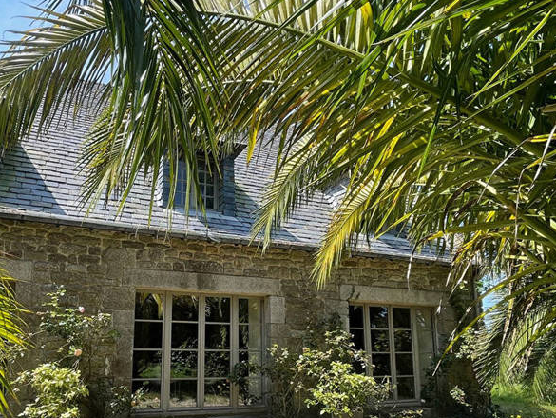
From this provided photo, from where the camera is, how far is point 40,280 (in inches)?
198

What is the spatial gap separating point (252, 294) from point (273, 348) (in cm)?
89

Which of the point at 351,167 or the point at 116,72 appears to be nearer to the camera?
the point at 116,72

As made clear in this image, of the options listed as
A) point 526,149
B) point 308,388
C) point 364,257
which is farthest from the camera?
point 364,257

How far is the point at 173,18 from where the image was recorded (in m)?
1.40

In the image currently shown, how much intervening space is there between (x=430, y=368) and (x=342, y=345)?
227 centimetres

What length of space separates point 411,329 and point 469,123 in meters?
7.38

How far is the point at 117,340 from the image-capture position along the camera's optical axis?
5.24m

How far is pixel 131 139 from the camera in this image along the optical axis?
1655 mm

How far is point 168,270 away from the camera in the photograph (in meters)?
5.95

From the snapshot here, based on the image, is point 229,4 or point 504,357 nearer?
point 229,4

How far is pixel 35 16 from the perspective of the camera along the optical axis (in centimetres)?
214

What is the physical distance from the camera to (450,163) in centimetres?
168

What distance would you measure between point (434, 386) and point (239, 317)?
3806 millimetres

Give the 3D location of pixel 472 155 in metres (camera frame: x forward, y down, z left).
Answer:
(1.52, -0.15, -0.58)

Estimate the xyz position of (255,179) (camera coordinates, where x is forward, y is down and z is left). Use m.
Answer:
(8.55, -0.53, 0.53)

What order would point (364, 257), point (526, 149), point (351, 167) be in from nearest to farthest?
point (526, 149)
point (351, 167)
point (364, 257)

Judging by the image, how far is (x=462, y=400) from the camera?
7.42 m

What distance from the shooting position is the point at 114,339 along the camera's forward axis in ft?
16.6

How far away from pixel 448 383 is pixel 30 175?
7.87 metres

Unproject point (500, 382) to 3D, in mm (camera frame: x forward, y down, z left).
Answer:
(6925, 2722, -3325)

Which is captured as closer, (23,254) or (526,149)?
(526,149)

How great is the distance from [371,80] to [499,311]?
4667 mm
